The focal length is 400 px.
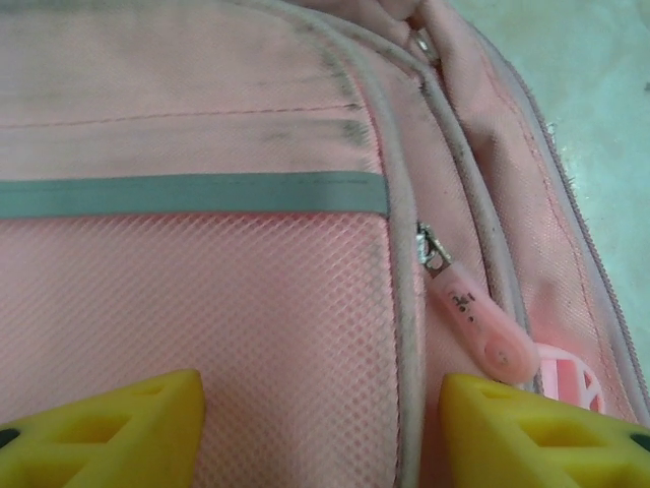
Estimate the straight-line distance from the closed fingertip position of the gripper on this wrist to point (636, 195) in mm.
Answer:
134

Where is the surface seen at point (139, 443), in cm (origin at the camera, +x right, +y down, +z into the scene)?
(-2.9, 3.2, 6.4)

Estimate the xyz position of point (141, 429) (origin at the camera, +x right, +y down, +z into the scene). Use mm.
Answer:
(-29, 30, 66)

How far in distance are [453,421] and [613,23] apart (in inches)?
6.60

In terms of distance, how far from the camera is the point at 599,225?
142 millimetres

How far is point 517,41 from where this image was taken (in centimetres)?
16.2

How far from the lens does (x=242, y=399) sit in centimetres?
9.2

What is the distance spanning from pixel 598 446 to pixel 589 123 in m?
0.131

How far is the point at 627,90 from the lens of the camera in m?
0.150

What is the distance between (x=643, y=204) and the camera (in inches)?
5.54

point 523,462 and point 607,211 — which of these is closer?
point 523,462

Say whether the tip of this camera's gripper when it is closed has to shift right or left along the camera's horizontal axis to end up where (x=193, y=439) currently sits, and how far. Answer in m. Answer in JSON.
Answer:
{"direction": "left", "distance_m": 0.029}

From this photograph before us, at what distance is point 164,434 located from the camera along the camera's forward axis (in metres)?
0.073

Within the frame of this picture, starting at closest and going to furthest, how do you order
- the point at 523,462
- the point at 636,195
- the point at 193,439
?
the point at 523,462 < the point at 193,439 < the point at 636,195

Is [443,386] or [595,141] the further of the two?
[595,141]

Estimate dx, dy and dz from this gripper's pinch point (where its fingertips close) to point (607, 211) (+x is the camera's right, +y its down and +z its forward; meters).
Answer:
(0.104, -0.047, 0.049)

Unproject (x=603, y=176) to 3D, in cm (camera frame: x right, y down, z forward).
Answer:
(10.5, -2.6, 14.5)

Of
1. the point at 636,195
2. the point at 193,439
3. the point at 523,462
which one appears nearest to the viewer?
the point at 523,462

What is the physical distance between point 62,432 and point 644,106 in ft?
0.663

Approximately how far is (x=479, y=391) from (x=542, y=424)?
0.012 meters

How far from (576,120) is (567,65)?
0.024m

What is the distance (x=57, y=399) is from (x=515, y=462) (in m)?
0.101

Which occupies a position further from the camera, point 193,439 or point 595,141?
point 595,141

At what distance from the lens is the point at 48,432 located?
0.215ft

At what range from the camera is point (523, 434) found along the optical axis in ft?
0.213

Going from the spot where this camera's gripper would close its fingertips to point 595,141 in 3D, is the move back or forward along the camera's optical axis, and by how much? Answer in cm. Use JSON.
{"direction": "forward", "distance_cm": 5.4}

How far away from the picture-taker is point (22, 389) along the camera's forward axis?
9.8cm
